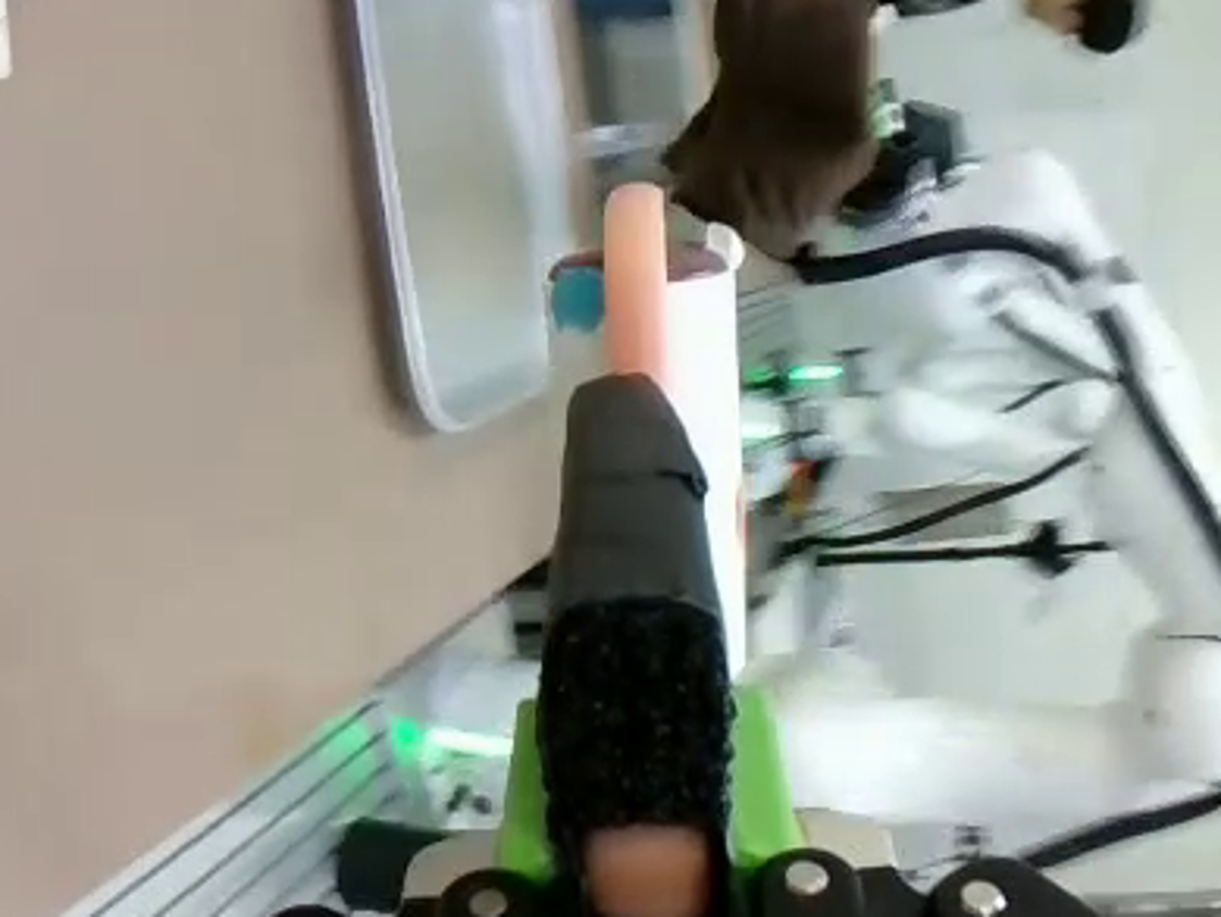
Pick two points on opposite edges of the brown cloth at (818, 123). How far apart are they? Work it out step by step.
Physical span ≈ 9.4 cm
Edge pixels: (716, 90), (873, 142)
Span in the image = √((873 − 716)² + (142 − 90)²) = 165 px
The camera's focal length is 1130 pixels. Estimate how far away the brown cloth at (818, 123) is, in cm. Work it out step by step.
Distance from the camera = focal length × physical span / span in the image = 1130 × 9.4 / 165 = 64.4 cm
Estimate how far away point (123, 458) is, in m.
0.496
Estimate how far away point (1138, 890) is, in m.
3.751
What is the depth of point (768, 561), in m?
2.433
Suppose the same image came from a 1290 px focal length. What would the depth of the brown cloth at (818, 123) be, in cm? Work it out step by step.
Distance from the camera = focal length × physical span / span in the image = 1290 × 9.4 / 165 = 73.5 cm
